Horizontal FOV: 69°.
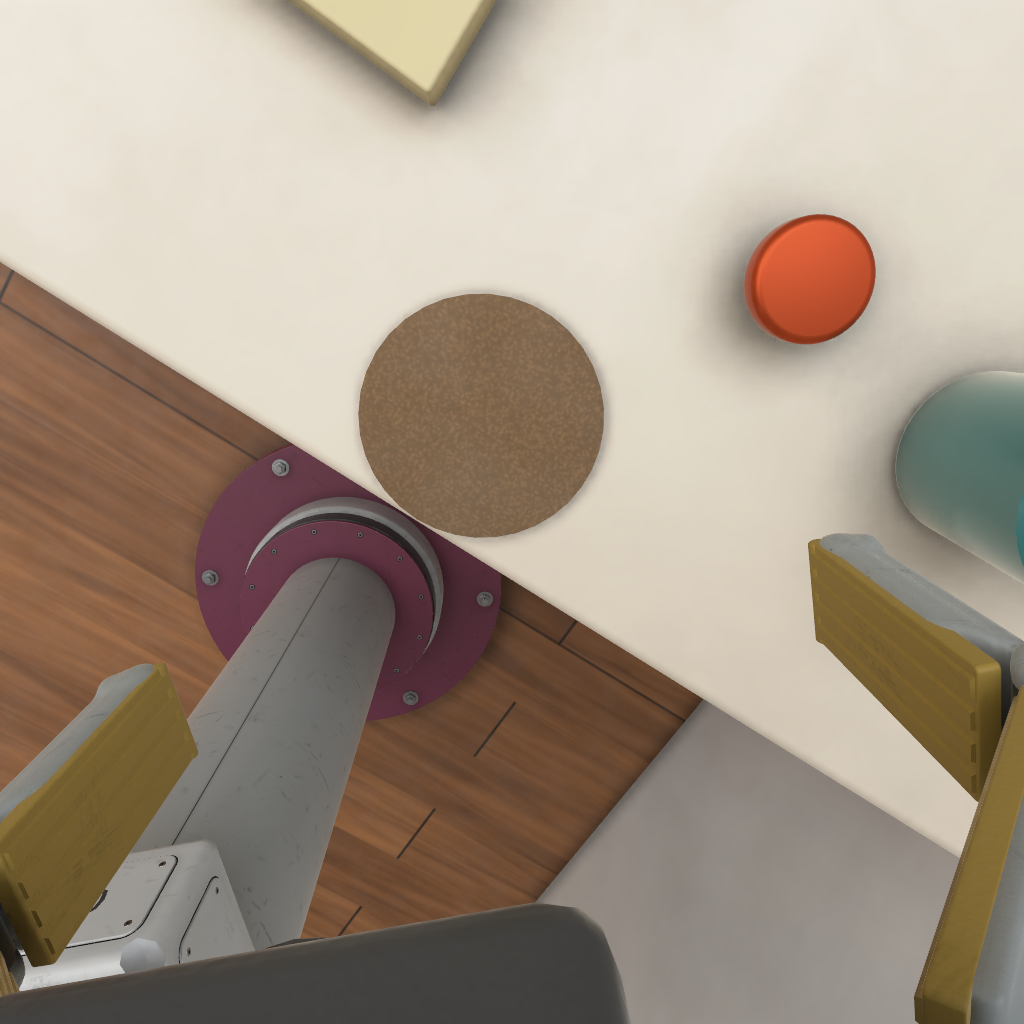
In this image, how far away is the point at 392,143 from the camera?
0.322 metres

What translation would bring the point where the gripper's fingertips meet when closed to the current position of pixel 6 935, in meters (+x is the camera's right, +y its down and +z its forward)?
(-0.076, 0.036, -0.051)

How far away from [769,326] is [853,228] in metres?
0.049

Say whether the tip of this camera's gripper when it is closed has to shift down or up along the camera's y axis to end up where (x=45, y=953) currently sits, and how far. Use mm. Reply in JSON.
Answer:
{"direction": "down", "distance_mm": 40}

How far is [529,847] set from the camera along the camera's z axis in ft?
4.535

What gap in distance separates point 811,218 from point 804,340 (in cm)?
4.8

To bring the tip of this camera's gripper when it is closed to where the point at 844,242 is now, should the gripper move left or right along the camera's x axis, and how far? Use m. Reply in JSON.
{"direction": "right", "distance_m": 0.140}

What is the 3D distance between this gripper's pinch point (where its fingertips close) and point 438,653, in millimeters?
1071

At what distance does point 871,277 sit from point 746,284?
0.050 m

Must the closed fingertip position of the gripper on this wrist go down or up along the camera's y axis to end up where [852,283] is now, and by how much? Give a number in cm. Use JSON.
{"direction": "up", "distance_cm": 12.5}

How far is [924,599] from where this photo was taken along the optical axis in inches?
5.03

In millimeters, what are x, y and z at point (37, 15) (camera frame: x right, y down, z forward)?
(-194, -203, 306)

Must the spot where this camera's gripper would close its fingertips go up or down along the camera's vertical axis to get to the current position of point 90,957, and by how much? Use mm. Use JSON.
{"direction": "down", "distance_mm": 171}

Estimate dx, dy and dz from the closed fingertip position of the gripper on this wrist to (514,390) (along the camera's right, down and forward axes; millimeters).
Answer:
(6, -88, 179)

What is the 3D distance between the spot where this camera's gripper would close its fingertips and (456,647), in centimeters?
106.4

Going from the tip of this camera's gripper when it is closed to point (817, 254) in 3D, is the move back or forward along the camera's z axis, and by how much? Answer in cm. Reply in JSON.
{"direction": "forward", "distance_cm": 13.5}

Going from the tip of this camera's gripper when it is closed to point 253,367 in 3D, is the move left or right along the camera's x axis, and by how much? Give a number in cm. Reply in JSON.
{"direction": "left", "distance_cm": 11.6}

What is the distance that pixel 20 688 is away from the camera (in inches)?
49.94

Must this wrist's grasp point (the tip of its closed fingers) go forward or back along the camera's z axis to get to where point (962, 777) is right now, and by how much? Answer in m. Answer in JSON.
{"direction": "back", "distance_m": 0.053}

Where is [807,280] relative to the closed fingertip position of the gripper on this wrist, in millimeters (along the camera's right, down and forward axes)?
(126, -126, 138)
